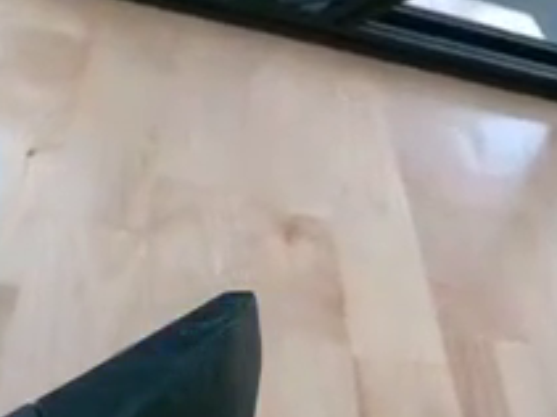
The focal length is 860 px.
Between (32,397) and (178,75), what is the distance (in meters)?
0.253

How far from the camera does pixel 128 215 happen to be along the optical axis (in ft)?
1.398

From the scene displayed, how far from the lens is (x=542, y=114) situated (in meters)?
0.631

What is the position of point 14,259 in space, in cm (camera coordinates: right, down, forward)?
(-10.8, 2.1, 38.6)

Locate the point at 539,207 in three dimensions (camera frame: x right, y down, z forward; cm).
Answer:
(16.4, 0.0, 52.1)

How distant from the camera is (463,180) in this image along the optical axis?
0.524 metres

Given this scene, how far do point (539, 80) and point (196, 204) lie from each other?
13.09 inches

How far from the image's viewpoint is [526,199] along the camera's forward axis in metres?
0.525

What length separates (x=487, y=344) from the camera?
0.412 m

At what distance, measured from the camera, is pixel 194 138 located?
489 millimetres

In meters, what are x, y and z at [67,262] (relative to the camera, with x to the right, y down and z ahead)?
(-0.088, 0.023, 0.391)

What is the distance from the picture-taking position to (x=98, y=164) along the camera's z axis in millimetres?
450

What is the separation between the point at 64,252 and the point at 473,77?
1.186ft

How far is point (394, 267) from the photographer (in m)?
0.442

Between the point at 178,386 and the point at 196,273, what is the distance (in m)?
0.322

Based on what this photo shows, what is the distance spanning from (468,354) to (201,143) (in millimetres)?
189

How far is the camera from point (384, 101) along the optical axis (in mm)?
580

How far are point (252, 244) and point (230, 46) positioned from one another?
20.2 centimetres
